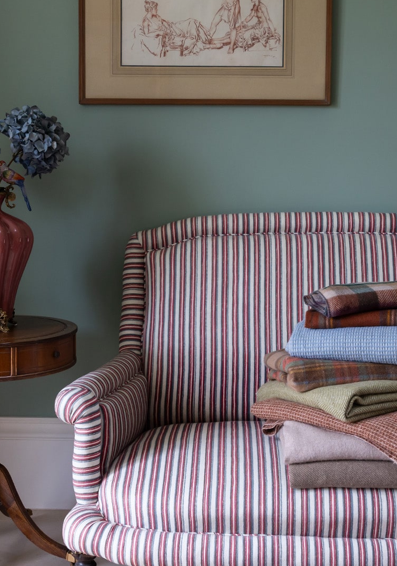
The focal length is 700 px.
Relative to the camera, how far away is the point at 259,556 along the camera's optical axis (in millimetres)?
1582

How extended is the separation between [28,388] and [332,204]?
1.24 meters

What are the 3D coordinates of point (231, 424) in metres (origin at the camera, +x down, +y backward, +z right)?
(0.40, -1.99, 0.09)

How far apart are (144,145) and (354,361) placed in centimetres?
108

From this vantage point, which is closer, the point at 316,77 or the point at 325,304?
the point at 325,304

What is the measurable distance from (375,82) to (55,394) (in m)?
1.54

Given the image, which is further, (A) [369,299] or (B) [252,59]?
(B) [252,59]

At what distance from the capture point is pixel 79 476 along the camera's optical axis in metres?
1.68

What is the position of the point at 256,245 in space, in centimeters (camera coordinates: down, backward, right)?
(-12, -220, 18)

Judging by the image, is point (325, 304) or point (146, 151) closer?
point (325, 304)

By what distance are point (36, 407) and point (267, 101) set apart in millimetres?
1328

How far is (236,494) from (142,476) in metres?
0.23

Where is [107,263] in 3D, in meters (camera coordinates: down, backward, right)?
(-0.07, -2.41, -0.32)

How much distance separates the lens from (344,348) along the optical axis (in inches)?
68.6

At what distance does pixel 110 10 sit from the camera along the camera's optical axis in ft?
7.49

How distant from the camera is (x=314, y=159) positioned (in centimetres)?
237

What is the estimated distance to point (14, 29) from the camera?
7.62 feet

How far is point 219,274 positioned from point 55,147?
0.63 metres

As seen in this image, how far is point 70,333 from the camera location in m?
2.01

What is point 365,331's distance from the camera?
1759 millimetres

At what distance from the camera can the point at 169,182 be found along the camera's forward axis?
239 cm
